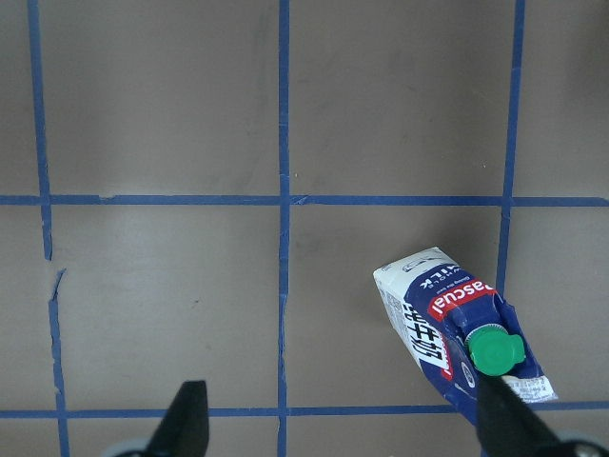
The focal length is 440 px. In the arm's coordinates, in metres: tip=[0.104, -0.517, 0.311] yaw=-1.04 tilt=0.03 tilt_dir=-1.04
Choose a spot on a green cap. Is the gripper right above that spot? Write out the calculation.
Green cap: pixel (496, 351)
Going straight down, the gripper lands at: (308, 255)
Offset right in the image ≈ 0.118 m
Offset up in the image ≈ -0.038 m
Image right, in the arm's axes = (cos(yaw), sin(yaw)) = (cos(-1.04), sin(-1.04)) = (0.506, -0.862)
Image up, in the arm's axes = (-sin(yaw), cos(yaw)) = (0.862, 0.506)
Move = offset right · image right + offset up · image up = 0.118 · (0.506, -0.862) + (-0.038) · (0.862, 0.506) = (0.027, -0.121) m
Goal = tip + move = (0.104, -0.517) + (0.027, -0.121) = (0.131, -0.638) m
Length of the move = √(0.027² + (-0.121)²) = 0.124 m
Lined up (within 0.02 m)? 0.124 ≥ 0.02, so no
